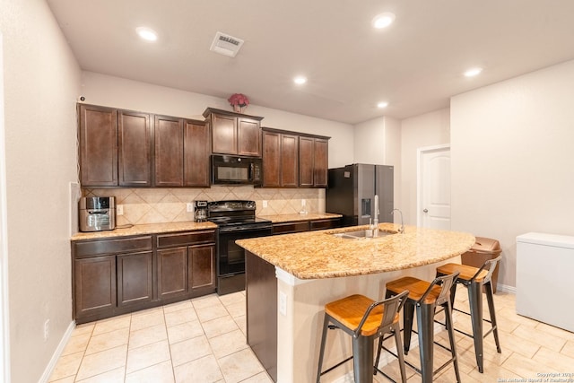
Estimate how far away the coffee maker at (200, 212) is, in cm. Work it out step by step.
Edge pixels: (200, 200), (200, 222)
Actual size ≈ 32.3 cm
Size in the image = 222 − 200 = 22 px
Focal length ≈ 240 px
Depth = focal length × actual size ÷ size in the image = 240 × 32.3 ÷ 22 = 352.4 cm
